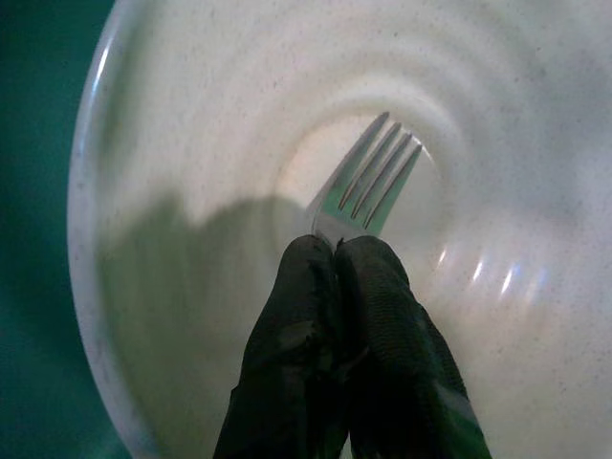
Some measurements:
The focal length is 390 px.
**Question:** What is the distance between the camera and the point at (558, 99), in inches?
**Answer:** 4.6 in

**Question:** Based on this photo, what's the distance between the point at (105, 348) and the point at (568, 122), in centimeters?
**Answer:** 14.0 cm

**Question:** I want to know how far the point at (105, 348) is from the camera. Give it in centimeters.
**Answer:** 8.0 cm

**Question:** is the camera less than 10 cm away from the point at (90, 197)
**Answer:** yep

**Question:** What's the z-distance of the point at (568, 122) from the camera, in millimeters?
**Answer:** 118 mm

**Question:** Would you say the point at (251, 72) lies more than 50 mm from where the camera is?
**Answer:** yep

